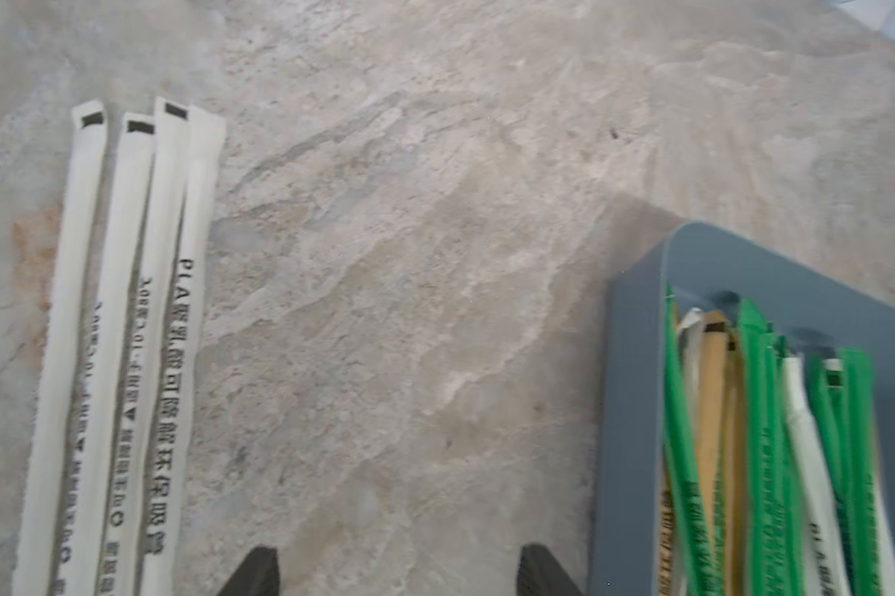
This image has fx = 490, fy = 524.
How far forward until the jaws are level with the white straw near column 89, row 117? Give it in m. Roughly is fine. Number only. 0.13
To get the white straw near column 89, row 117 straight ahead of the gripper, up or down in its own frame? up
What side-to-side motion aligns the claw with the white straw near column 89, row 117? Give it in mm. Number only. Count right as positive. -118
